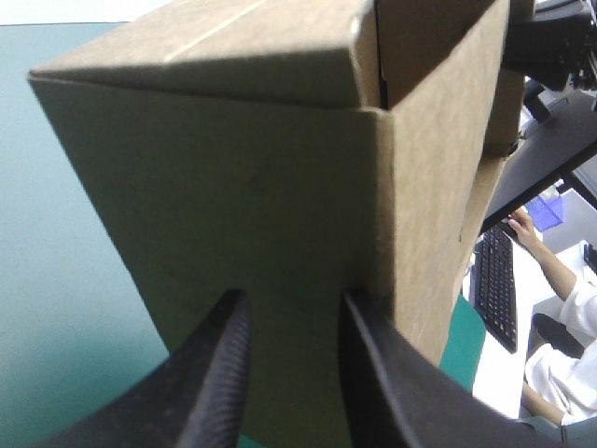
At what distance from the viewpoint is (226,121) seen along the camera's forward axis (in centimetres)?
10.9

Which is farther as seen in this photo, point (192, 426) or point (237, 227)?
point (237, 227)

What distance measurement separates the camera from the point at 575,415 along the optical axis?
1158 millimetres

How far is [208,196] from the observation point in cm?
13.0

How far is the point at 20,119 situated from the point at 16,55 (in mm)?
100

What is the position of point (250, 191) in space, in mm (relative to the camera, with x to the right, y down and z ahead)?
(-12, -2, 120)

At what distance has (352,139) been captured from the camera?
9.4 cm

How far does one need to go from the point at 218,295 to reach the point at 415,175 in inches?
3.32

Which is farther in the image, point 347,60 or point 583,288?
point 583,288

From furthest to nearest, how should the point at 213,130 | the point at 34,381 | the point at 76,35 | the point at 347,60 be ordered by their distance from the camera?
the point at 76,35
the point at 34,381
the point at 213,130
the point at 347,60

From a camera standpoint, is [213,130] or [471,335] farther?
[471,335]

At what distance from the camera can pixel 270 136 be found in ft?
0.344

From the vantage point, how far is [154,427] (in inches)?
2.43

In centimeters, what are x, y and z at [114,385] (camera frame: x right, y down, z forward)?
(-15.4, 15.7, 39.8)

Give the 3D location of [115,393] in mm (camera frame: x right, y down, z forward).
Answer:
(-152, 163, 395)

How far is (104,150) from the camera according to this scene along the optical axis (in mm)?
145

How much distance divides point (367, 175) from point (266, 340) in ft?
0.292

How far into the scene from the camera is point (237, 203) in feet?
0.411

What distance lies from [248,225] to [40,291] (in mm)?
355

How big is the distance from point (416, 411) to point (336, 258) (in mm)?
53

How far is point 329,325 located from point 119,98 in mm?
87

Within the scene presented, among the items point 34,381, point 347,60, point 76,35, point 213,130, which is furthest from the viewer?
point 76,35

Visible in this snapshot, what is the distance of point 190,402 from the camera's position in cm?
6.9
